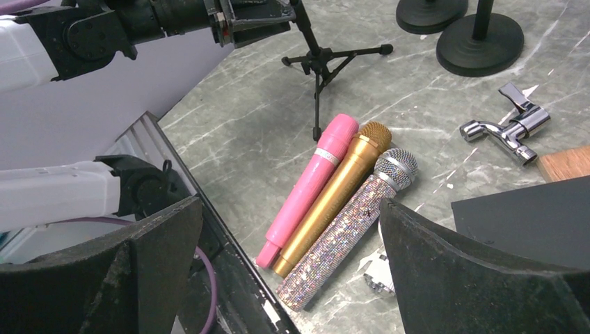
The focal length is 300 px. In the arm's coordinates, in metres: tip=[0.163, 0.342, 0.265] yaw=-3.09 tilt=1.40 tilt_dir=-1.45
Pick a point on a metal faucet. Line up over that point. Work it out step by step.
Metal faucet: pixel (533, 117)
Going straight down, the gripper lands at: (371, 275)
Gap right in the image ≈ 0.205 m
Gap up in the image ≈ 0.161 m
Image right, in the arm's axes = (cos(yaw), sin(yaw)) = (cos(-3.09), sin(-3.09)) = (-0.999, -0.052)
Image up, in the arm's axes = (-sin(yaw), cos(yaw)) = (0.052, -0.999)
Move = gap right × image right + gap up × image up = 0.205 × (-0.999, -0.052) + 0.161 × (0.052, -0.999) = (-0.196, -0.171) m
Goal = tip + move = (0.163, 0.342) + (-0.196, -0.171) = (-0.033, 0.171) m
Length of the move = √((-0.196)² + (-0.171)²) = 0.260 m
Lined up before the move (within 0.02 m)? 0.260 ≥ 0.02, so no
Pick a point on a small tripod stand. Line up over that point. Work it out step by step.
Small tripod stand: pixel (314, 62)
Going straight down, the gripper lands at: (371, 275)
Gap right in the image ≈ -0.044 m
Gap up in the image ≈ 0.302 m
Image right, in the arm's axes = (cos(yaw), sin(yaw)) = (cos(-3.09), sin(-3.09)) = (-0.999, -0.052)
Image up, in the arm's axes = (-sin(yaw), cos(yaw)) = (0.052, -0.999)
Move = gap right × image right + gap up × image up = -0.044 × (-0.999, -0.052) + 0.302 × (0.052, -0.999) = (0.060, -0.299) m
Goal = tip + move = (0.163, 0.342) + (0.060, -0.299) = (0.223, 0.043) m
Length of the move = √(0.060² + (-0.299)²) = 0.305 m
Lined up before the move (within 0.02 m)? 0.305 ≥ 0.02, so no
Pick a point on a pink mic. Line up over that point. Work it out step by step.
Pink mic: pixel (343, 126)
Going straight down, the gripper lands at: (371, 275)
Gap right in the image ≈ -0.014 m
Gap up in the image ≈ 0.192 m
Image right, in the arm's axes = (cos(yaw), sin(yaw)) = (cos(-3.09), sin(-3.09)) = (-0.999, -0.052)
Image up, in the arm's axes = (-sin(yaw), cos(yaw)) = (0.052, -0.999)
Move = gap right × image right + gap up × image up = -0.014 × (-0.999, -0.052) + 0.192 × (0.052, -0.999) = (0.024, -0.191) m
Goal = tip + move = (0.163, 0.342) + (0.024, -0.191) = (0.187, 0.151) m
Length of the move = √(0.024² + (-0.191)²) = 0.193 m
Lined up before the move (within 0.02 m)? 0.193 ≥ 0.02, so no
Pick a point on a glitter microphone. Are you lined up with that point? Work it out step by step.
Glitter microphone: pixel (396, 166)
Going straight down, the gripper lands at: (371, 275)
Gap right in the image ≈ 0.045 m
Gap up in the image ≈ 0.117 m
Image right, in the arm's axes = (cos(yaw), sin(yaw)) = (cos(-3.09), sin(-3.09)) = (-0.999, -0.052)
Image up, in the arm's axes = (-sin(yaw), cos(yaw)) = (0.052, -0.999)
Move = gap right × image right + gap up × image up = 0.045 × (-0.999, -0.052) + 0.117 × (0.052, -0.999) = (-0.039, -0.119) m
Goal = tip + move = (0.163, 0.342) + (-0.039, -0.119) = (0.124, 0.223) m
Length of the move = √((-0.039)² + (-0.119)²) = 0.125 m
Lined up (within 0.02 m)? 0.125 ≥ 0.02, so no
